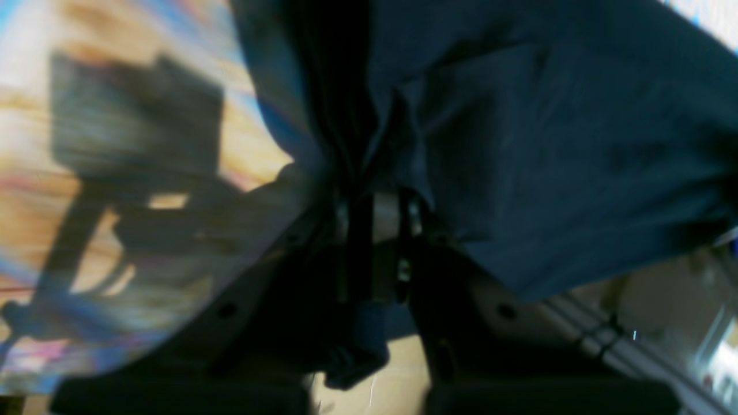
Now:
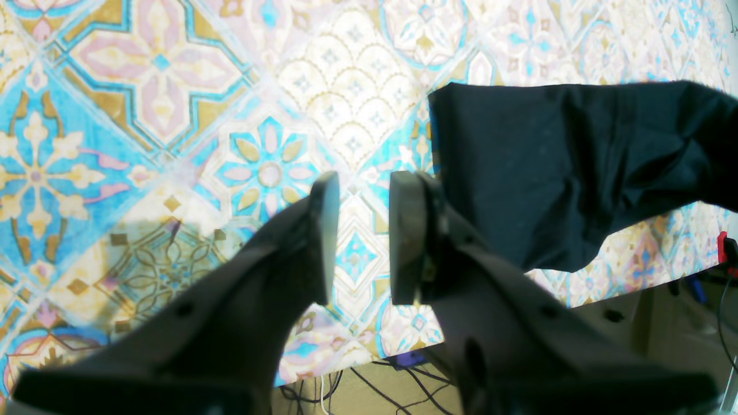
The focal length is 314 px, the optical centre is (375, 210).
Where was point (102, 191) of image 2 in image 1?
out of view
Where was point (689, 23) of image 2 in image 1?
out of view
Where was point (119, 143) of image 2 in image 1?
out of view
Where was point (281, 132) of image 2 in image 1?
out of view
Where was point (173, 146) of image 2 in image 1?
out of view
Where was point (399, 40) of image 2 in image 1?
out of view
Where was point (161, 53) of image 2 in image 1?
out of view
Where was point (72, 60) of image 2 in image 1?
out of view
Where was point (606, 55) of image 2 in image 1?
out of view
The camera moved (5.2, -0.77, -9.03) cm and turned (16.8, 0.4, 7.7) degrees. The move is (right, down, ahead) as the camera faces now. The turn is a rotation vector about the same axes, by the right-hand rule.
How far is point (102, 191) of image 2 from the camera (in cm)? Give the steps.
In image 1: out of view, so can't triangulate
Depth ~ 17.8 cm
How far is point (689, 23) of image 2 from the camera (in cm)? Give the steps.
In image 1: out of view, so can't triangulate
Depth ~ 44.2 cm
